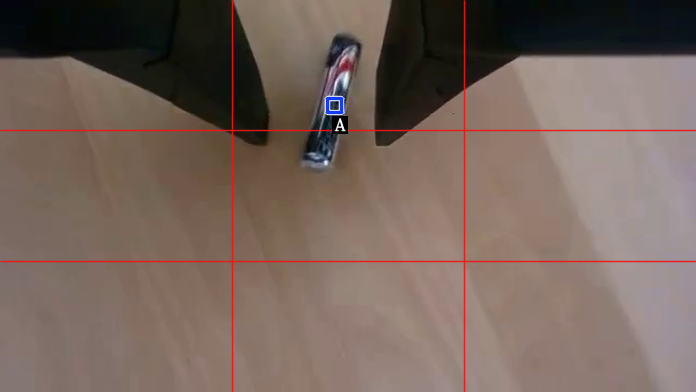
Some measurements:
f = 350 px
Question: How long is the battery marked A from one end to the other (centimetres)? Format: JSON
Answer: {"estimate_cm": 4.4}

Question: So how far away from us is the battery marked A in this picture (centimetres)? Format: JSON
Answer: {"estimate_cm": 11.2}

